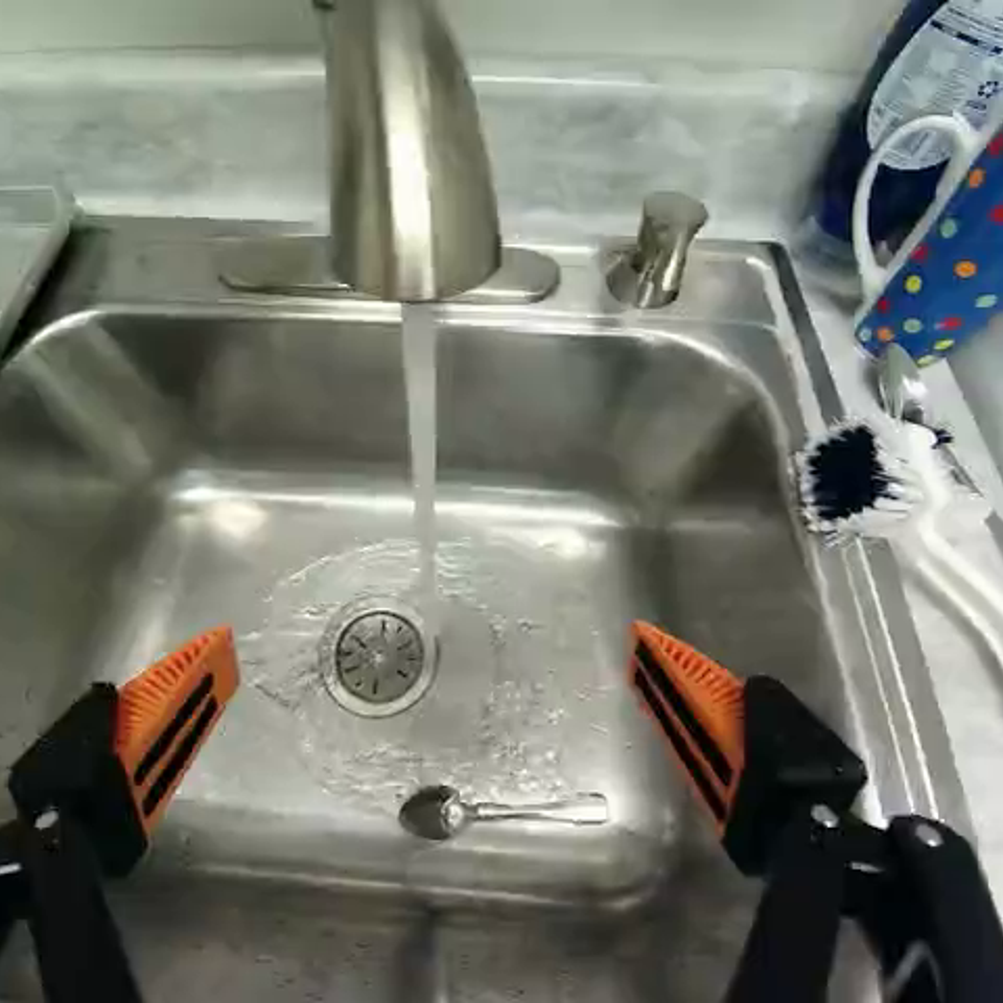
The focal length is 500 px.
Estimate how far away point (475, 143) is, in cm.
13.3
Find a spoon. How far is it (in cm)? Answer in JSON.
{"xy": [435, 813], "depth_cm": 41.0}
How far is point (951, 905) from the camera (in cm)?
8.4
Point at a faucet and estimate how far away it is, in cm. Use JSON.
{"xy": [416, 239], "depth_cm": 13.5}
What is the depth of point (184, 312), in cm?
37.1
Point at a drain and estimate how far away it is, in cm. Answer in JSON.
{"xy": [379, 659], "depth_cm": 46.8}
